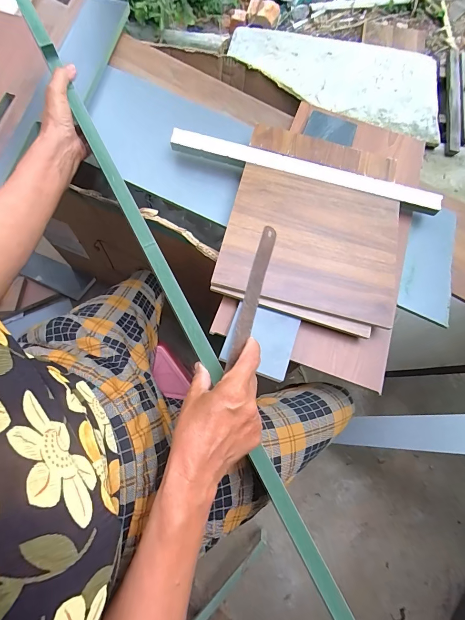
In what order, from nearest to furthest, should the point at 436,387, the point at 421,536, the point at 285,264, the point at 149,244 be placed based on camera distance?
the point at 149,244 < the point at 285,264 < the point at 421,536 < the point at 436,387

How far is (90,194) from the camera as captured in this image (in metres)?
0.547

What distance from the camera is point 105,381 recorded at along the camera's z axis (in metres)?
0.358

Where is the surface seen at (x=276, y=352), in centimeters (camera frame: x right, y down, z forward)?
(6.2, 6.1, 44.9)

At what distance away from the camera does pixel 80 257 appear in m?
0.935

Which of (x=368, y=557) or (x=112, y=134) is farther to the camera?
(x=368, y=557)

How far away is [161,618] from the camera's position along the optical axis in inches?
9.77

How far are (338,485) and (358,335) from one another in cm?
64.9

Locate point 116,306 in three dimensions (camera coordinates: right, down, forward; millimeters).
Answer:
(-207, -6, 565)

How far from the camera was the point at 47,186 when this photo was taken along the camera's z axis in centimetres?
40.5

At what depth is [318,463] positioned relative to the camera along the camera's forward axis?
3.021 feet

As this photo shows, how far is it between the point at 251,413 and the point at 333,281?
0.267 m

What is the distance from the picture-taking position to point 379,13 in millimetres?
1369

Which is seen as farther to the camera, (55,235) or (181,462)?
(55,235)

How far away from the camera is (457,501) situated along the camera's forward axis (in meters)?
0.864

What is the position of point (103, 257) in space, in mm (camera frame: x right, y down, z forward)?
(-366, -149, 891)

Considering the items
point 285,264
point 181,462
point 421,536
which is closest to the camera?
point 181,462

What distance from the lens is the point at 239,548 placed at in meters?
0.834

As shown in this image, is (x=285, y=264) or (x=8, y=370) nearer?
(x=8, y=370)

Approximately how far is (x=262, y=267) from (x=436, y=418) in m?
0.504

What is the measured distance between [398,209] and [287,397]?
1.189 ft

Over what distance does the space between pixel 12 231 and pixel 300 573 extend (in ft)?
3.337

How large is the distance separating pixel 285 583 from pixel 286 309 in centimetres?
80.6
